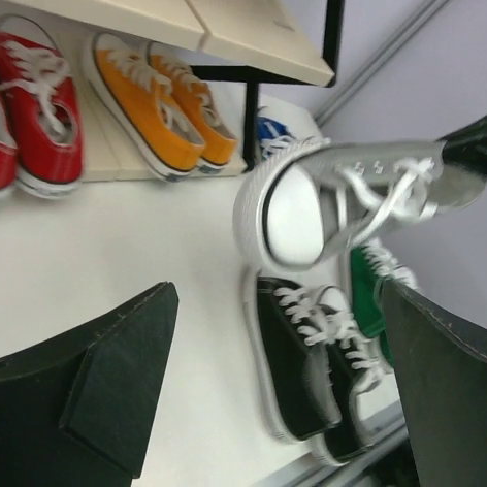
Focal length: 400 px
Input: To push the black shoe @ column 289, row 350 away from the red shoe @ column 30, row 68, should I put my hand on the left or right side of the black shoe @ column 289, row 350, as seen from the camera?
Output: left
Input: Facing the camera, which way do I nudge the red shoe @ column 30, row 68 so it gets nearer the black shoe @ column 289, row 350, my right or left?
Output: left
